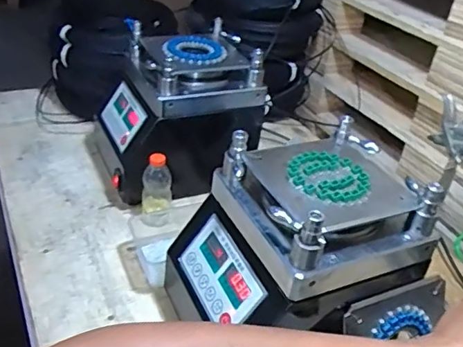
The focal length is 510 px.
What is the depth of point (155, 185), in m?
0.886
